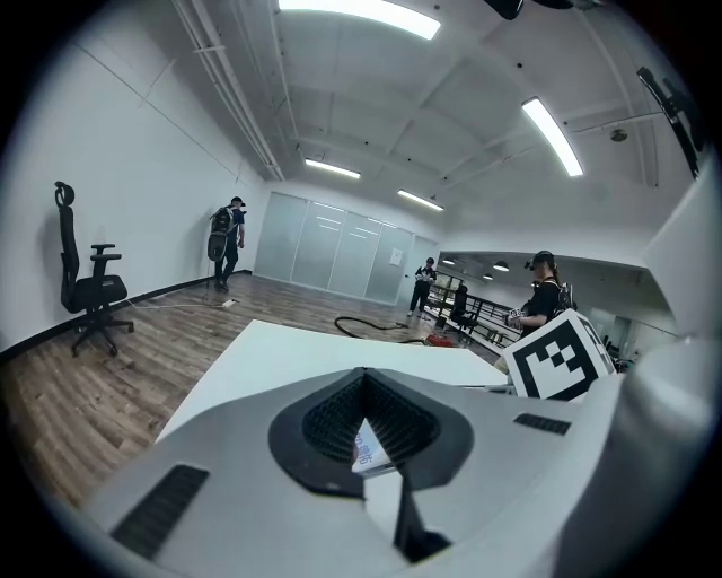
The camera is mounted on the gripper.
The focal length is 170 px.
camera-nearest of the spot at pixel [423, 211] and the spot at pixel [401, 141]	The spot at pixel [401, 141].
the spot at pixel [476, 194] observed depth	3.48 m.
nearer item, the spot at pixel [437, 255] vs the spot at pixel [210, 288]	The spot at pixel [210, 288].
